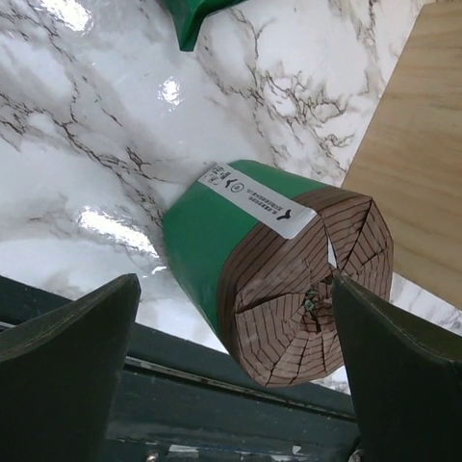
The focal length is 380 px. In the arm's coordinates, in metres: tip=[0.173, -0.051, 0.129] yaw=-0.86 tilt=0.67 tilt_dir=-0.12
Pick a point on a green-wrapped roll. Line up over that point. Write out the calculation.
Green-wrapped roll: pixel (259, 236)
Spot straight below the gripper: (145, 195)
Error right in the image: about 0.028 m
Error up in the image: about 0.004 m
Image right, in the arm's axes = (cos(yaw), sin(yaw)) = (cos(-0.86), sin(-0.86)) = (0.652, -0.758)
Image up, in the arm's axes = (-sin(yaw), cos(yaw)) = (0.758, 0.652)
Move = error right * image right + error up * image up = 0.028 * (0.652, -0.758) + 0.004 * (0.758, 0.652) = (0.021, -0.019) m
New position = tip + move = (0.173, -0.051) + (0.021, -0.019) = (0.194, -0.070) m
Distance to move = sqrt(0.021^2 + (-0.019)^2) = 0.028 m
Lined up before moving (within 0.02 m)? 0.028 >= 0.02, so no
